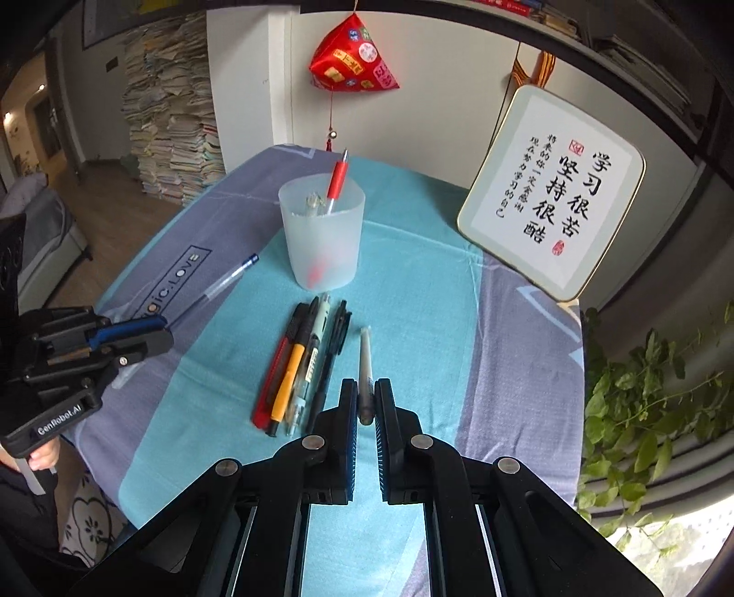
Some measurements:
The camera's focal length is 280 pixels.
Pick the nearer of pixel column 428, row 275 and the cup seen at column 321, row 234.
cup seen at column 321, row 234
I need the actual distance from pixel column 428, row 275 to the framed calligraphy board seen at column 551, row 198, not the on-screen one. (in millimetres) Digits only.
190
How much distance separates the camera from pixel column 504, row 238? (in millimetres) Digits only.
322
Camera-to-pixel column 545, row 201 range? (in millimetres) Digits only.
276
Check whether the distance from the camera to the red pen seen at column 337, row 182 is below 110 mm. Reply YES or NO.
NO
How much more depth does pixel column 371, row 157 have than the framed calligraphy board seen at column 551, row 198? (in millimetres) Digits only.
384
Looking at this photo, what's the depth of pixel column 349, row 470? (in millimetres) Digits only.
75
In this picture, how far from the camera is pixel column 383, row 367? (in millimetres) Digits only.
245
